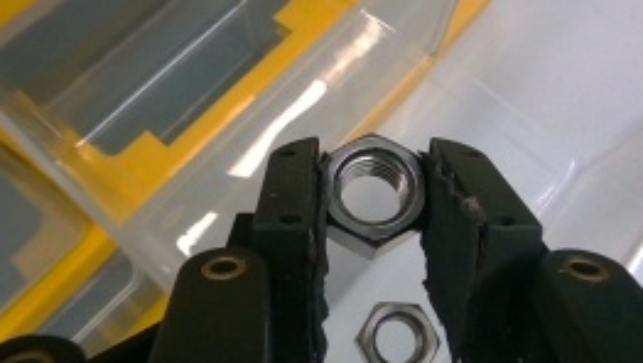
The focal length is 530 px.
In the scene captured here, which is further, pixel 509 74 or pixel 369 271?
pixel 509 74

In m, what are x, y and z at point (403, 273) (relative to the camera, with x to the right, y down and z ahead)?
(0.043, 0.048, 0.282)

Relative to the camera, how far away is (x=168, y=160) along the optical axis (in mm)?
180

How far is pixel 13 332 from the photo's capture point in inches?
6.35

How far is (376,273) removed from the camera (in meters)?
0.282

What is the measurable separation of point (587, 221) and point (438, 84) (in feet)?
0.376

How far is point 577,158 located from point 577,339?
270 millimetres

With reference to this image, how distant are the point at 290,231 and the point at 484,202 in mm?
30

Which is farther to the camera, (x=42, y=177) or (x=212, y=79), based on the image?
(x=212, y=79)

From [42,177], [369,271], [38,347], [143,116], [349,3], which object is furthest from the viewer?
[369,271]

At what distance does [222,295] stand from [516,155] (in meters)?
0.268

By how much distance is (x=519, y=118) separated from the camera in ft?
1.025

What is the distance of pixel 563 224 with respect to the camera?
28.9 centimetres

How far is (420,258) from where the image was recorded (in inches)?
11.21

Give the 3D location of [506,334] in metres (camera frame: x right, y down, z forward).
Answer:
(0.028, 0.023, 0.082)

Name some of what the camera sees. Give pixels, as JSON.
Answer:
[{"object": "steel hex nut", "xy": [369, 194]}]

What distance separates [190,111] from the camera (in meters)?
0.186

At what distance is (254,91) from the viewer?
190 millimetres
